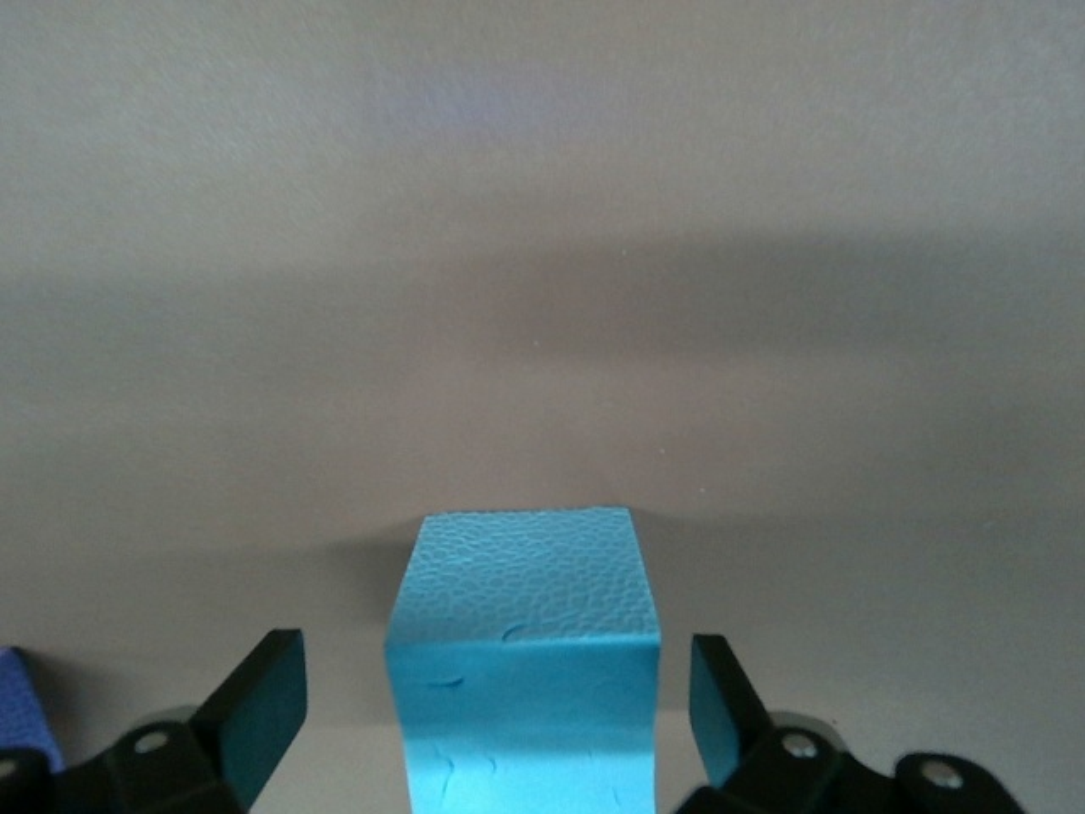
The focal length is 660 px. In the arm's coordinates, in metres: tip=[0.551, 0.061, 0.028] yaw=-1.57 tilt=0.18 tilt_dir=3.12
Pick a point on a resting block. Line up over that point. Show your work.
Resting block: pixel (521, 645)
Going straight down, the gripper lands at: (503, 648)
Error right in the picture ≈ 0.006 m
Error up in the picture ≈ 0.018 m
Picture right, in the arm's axes = (cos(yaw), sin(yaw)) = (cos(-1.57), sin(-1.57)) = (0.001, -1.000)
Picture up, in the arm's axes = (-sin(yaw), cos(yaw)) = (1.000, 0.001)
Move = error right × picture right + error up × picture up = 0.006 × (0.001, -1.000) + 0.018 × (1.000, 0.001) = (0.018, -0.006) m
New position = tip + move = (0.551, 0.061) + (0.018, -0.006) = (0.569, 0.055) m
Length of the move = √(0.018² + (-0.006)²) = 0.019 m
Lined up before moving (within 0.02 m)? 0.019 < 0.02, so yes
